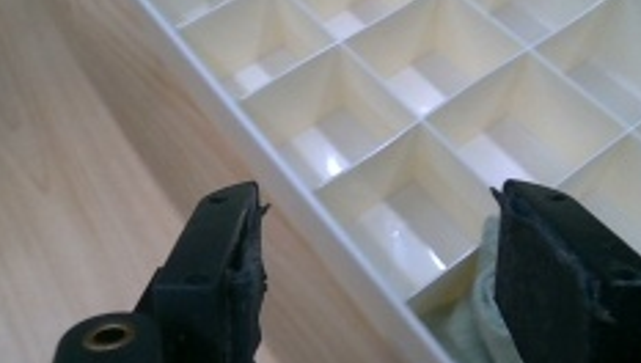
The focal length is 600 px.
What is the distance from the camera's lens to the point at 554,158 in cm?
29.1

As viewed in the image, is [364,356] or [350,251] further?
[364,356]

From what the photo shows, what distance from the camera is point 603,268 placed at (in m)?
0.071

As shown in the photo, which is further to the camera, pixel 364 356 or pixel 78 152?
pixel 78 152

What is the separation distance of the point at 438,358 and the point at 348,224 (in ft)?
0.370

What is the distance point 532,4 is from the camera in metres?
0.337

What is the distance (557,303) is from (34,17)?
379mm

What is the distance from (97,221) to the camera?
294mm

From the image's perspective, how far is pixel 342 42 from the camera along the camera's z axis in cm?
27.8

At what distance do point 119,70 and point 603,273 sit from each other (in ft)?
1.053

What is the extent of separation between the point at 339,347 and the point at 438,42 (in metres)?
0.173

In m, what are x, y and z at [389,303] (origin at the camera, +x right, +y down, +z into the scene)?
(0.022, 0.039, 0.188)

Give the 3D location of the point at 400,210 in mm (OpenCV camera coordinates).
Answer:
(38, 14, 283)

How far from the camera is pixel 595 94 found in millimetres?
307

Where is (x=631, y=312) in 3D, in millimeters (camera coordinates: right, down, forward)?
(36, 15, 68)

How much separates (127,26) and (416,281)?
232mm

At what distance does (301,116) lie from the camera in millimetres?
299

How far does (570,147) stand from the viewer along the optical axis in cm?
28.1

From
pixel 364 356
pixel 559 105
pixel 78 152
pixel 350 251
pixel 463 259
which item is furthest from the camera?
pixel 78 152

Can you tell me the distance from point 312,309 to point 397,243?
0.049m

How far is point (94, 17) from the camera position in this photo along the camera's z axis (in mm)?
368

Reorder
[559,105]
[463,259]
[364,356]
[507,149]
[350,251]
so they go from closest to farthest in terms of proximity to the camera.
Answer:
[350,251]
[463,259]
[364,356]
[559,105]
[507,149]

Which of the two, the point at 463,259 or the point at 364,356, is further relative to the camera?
the point at 364,356
